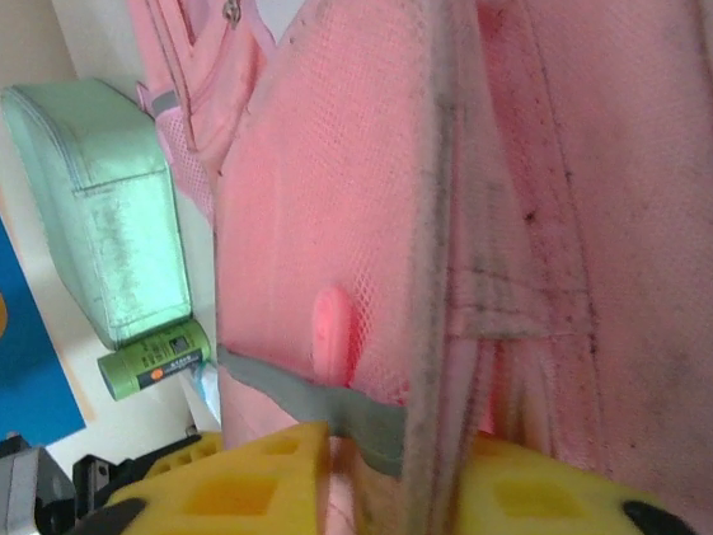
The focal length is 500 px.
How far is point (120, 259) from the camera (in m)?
0.486
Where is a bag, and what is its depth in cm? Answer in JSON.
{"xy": [89, 151], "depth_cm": 43.3}
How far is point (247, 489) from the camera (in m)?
0.073
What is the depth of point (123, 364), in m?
0.520
